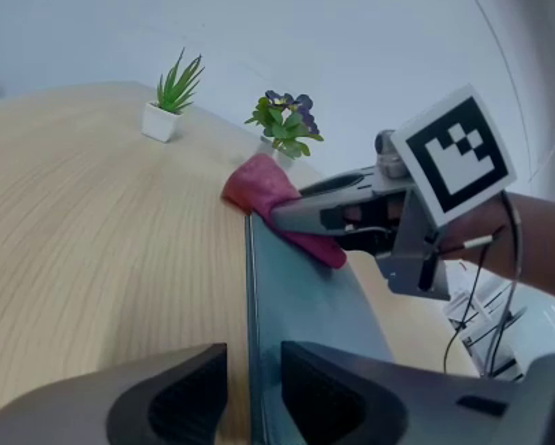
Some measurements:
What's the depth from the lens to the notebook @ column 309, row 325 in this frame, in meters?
roughly 0.147 meters
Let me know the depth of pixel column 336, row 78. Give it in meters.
roughly 0.786 meters
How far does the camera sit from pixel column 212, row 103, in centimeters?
roughly 75.7 centimeters
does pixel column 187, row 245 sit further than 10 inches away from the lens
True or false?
false
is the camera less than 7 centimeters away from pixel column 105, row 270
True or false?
false
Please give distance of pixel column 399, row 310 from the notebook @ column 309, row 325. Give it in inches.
roughly 9.6 inches
